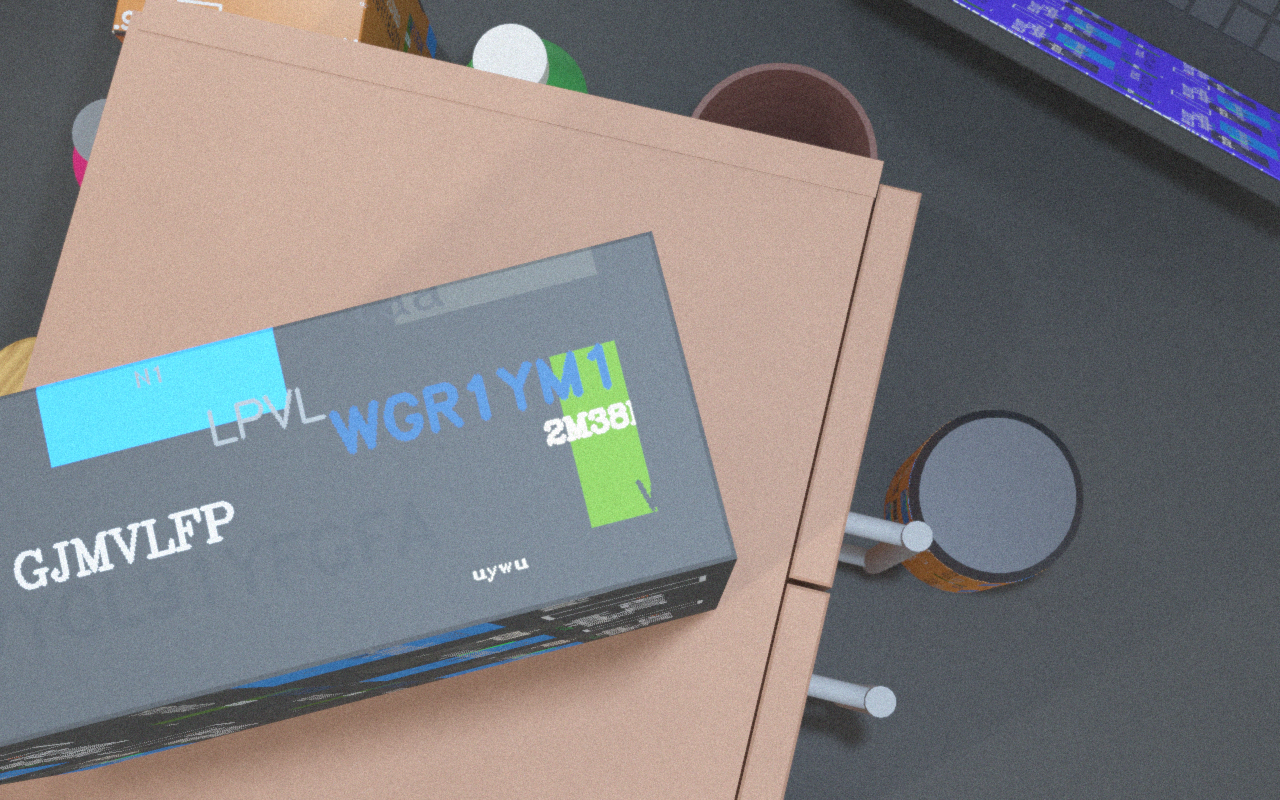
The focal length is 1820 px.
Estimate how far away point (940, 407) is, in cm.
88.5
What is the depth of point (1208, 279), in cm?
89.0
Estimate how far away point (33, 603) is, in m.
0.304
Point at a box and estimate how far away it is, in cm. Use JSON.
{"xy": [349, 509], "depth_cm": 30.5}
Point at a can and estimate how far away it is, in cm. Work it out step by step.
Position in the image: (988, 501)
Edge pixels: (952, 420), (1015, 581)
Span in pixels = sqrt((1015 - 952)^2 + (581 - 420)^2) = 173 px
True span: about 7.3 cm
Distance = focal length * true span / span in pixels = 1820 * 7.3 / 173 = 76.8 cm
